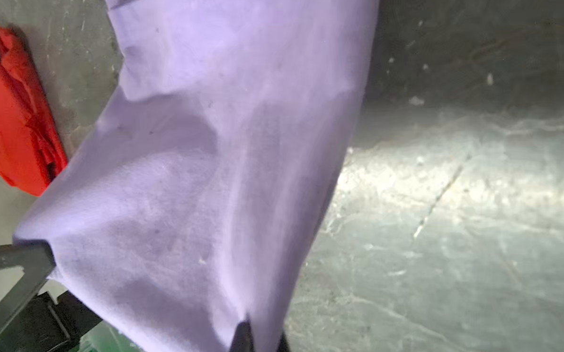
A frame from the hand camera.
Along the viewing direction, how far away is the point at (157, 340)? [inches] 5.5
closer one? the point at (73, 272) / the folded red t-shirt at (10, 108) point at (73, 272)
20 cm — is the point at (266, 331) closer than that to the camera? yes
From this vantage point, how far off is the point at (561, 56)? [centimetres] 11.0
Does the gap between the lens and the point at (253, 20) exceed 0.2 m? no
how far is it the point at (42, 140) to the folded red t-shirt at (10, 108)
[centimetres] 6.3
